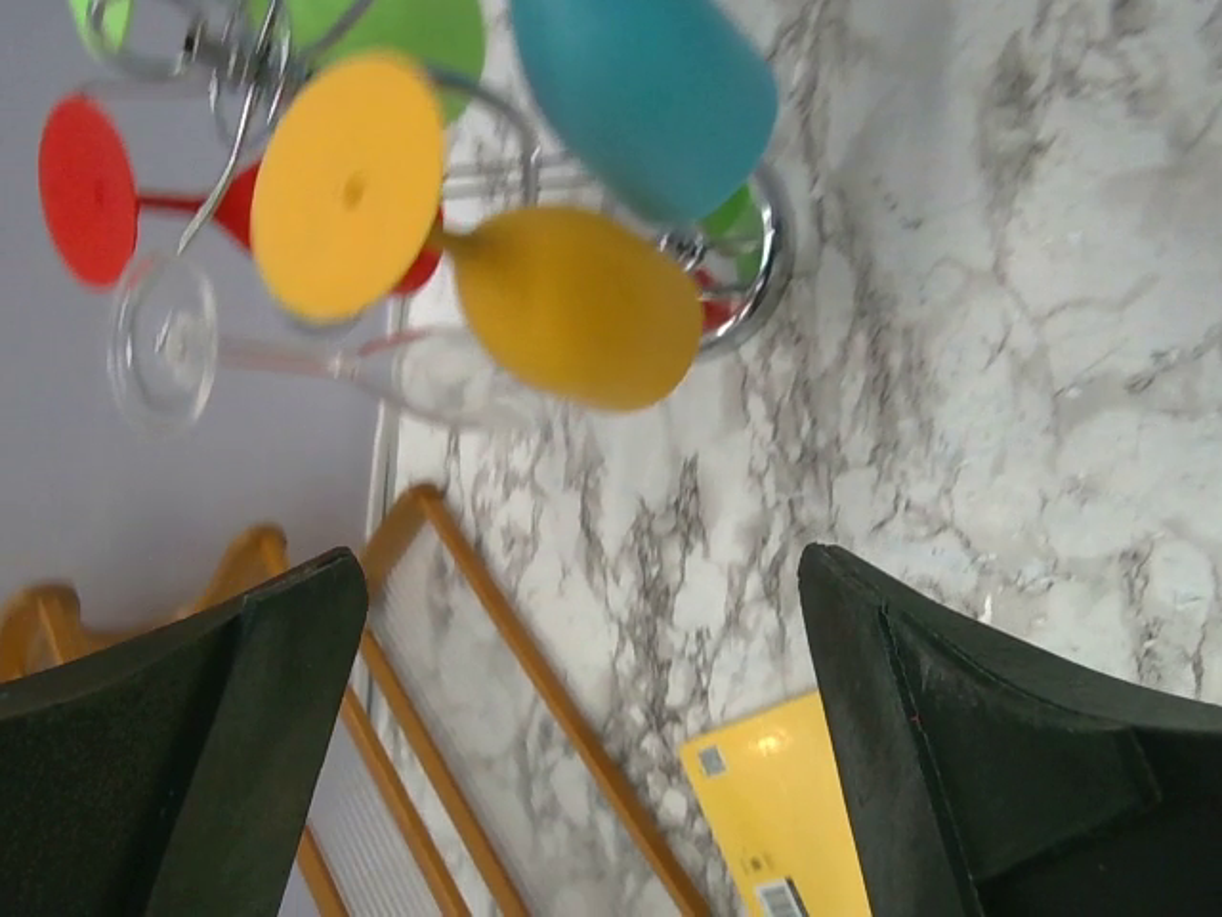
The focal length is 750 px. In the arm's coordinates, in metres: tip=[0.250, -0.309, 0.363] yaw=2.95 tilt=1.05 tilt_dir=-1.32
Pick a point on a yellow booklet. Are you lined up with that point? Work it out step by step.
Yellow booklet: at (766, 782)
Going straight down, the gripper lands at: (958, 512)
Offset right in the image ~ -0.118 m
Offset up in the image ~ -0.179 m
Image right, in the arm's axes = (cos(yaw), sin(yaw)) = (cos(2.95), sin(2.95)) = (-0.982, 0.190)
Image up, in the arm's axes = (-sin(yaw), cos(yaw)) = (-0.190, -0.982)
Move = offset right * image right + offset up * image up = -0.118 * (-0.982, 0.190) + (-0.179) * (-0.190, -0.982) = (0.150, 0.153) m
Target = tip + move = (0.250, -0.309) + (0.150, 0.153) = (0.400, -0.156) m
Distance to move = sqrt(0.150**2 + 0.153**2) = 0.214 m
Lined up (within 0.02 m)? 0.214 >= 0.02, so no
